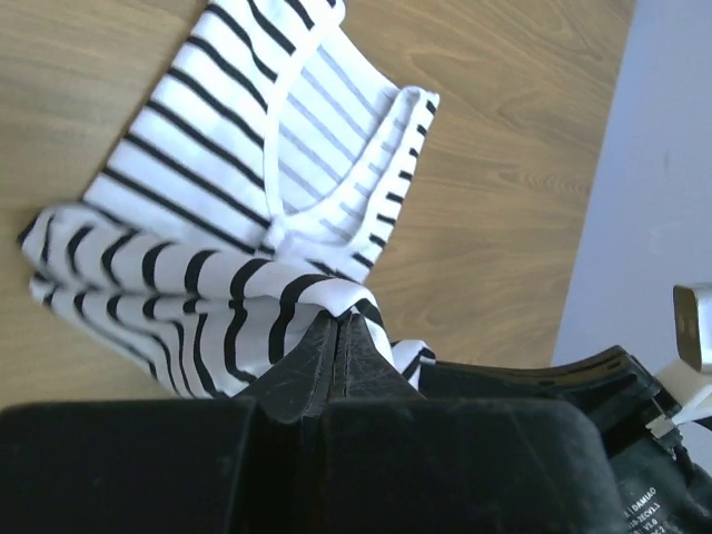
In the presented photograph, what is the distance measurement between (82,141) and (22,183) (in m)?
0.029

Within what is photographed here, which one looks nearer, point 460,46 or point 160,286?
point 160,286

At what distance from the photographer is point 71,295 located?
195 millimetres

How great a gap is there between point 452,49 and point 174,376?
1.029 feet

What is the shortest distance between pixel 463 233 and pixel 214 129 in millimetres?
268

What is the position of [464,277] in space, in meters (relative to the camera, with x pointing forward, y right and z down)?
(0.445, 0.107, 0.004)

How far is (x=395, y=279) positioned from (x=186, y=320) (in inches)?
7.92

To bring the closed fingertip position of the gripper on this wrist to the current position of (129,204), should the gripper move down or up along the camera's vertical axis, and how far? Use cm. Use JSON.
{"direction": "up", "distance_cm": 4.9}

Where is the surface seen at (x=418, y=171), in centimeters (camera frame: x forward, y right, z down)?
(35.5, 4.9, -8.3)

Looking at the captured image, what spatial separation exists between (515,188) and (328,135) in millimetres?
274

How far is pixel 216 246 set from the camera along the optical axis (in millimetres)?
242

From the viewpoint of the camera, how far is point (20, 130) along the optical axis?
0.175 meters

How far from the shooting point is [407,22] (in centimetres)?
30.6

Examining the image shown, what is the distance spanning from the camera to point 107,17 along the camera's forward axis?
186 millimetres

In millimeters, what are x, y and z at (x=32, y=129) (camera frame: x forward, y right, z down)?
(177, -135, -59)

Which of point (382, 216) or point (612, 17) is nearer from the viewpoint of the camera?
point (382, 216)

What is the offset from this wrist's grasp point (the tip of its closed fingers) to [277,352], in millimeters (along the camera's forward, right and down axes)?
(21, -26, 15)

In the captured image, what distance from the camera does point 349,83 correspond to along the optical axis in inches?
11.07

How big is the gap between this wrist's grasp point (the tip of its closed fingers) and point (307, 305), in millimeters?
16

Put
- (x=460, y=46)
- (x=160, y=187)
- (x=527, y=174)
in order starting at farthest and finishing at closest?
(x=527, y=174) → (x=460, y=46) → (x=160, y=187)

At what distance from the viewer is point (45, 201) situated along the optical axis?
18.6 cm

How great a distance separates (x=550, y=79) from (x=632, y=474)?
416 millimetres

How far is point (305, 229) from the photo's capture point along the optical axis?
280 mm

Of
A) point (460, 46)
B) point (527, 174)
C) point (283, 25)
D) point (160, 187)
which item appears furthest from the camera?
point (527, 174)

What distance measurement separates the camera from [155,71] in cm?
20.3

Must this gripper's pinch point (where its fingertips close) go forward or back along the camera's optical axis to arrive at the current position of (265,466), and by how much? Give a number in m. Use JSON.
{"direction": "back", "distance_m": 0.102}

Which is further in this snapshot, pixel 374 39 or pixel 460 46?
pixel 460 46
